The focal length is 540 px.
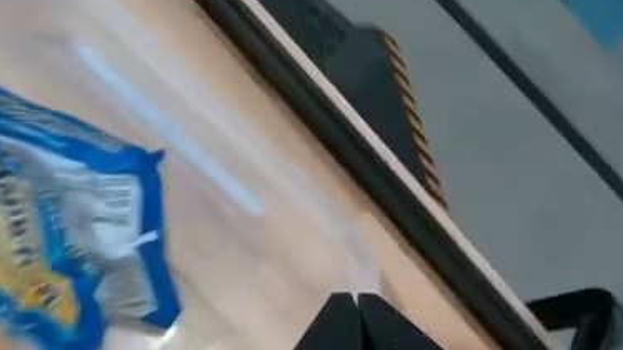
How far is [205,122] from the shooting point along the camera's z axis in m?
0.384

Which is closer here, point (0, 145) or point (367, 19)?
point (0, 145)

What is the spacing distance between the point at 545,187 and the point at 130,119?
164.0cm

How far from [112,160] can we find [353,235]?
0.202 meters

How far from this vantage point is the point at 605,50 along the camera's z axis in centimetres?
218.3

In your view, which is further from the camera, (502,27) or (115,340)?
(502,27)

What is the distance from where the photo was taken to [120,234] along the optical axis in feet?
0.787

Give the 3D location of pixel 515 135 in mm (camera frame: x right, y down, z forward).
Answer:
(661, -123, 1800)

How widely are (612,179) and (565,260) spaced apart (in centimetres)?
42.7

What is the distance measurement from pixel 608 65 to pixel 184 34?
215.9cm

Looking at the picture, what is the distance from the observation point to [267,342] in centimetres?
33.7

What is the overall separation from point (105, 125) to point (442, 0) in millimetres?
1776

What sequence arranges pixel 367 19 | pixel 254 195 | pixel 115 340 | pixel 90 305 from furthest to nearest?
pixel 367 19, pixel 254 195, pixel 115 340, pixel 90 305

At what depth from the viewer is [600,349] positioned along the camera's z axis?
386 mm

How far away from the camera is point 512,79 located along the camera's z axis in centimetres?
190.4

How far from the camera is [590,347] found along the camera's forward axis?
394 millimetres

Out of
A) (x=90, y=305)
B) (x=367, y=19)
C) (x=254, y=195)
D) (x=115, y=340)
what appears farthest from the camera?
(x=367, y=19)

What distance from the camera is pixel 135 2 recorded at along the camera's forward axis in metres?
0.404

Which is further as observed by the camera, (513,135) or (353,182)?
(513,135)

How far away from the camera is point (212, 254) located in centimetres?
34.7

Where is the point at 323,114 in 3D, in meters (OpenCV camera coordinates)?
(0.009, -0.044, 0.413)

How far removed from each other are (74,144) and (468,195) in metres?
1.488

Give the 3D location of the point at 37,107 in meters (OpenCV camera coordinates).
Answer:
(-0.129, -0.031, 0.257)
